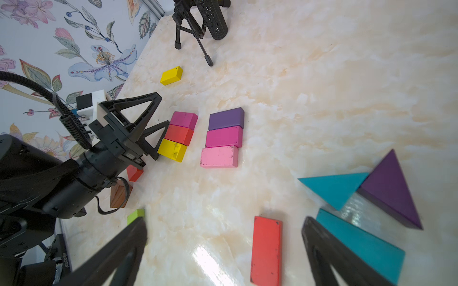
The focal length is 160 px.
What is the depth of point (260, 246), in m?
0.17
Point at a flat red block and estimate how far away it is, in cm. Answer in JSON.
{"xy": [266, 249], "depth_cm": 17.1}
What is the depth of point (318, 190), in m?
0.15
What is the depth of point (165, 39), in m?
0.53
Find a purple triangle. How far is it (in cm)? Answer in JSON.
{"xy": [391, 188], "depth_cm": 12.9}
